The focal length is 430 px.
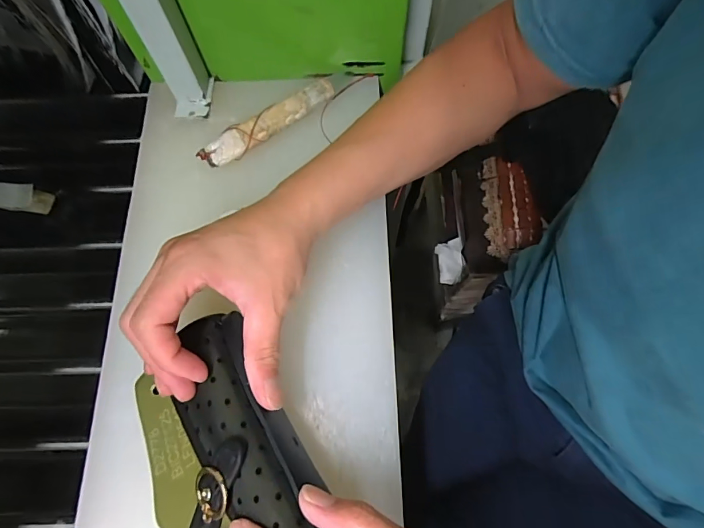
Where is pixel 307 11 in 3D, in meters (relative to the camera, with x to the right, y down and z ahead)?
(-0.039, -0.223, 0.378)

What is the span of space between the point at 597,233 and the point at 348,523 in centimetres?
23.5

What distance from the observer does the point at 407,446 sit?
471 mm

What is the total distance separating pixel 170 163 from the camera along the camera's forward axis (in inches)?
16.55

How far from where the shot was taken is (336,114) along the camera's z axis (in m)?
0.43

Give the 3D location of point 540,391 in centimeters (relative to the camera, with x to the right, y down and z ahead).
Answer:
(17.5, 11.9, 39.6)

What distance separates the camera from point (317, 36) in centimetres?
40.3

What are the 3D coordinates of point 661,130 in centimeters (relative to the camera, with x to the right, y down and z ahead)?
(16.5, -7.1, 22.7)

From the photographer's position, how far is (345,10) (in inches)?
14.57

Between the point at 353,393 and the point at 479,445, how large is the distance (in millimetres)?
200

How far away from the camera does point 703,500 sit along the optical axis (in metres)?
0.31

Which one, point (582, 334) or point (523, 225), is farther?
point (523, 225)

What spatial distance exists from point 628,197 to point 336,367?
23.4cm

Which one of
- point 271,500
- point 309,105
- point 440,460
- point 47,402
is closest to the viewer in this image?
point 271,500

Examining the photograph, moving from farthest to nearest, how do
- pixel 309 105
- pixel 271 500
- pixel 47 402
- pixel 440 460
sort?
1. pixel 47 402
2. pixel 440 460
3. pixel 309 105
4. pixel 271 500

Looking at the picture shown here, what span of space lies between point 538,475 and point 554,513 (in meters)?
0.04

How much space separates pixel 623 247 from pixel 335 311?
214 millimetres

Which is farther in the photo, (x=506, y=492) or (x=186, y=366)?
(x=506, y=492)

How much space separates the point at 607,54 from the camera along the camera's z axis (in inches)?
10.18

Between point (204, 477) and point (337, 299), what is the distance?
166 millimetres

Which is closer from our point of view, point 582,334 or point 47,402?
point 582,334

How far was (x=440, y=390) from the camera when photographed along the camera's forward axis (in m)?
0.47

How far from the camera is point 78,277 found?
0.66 m
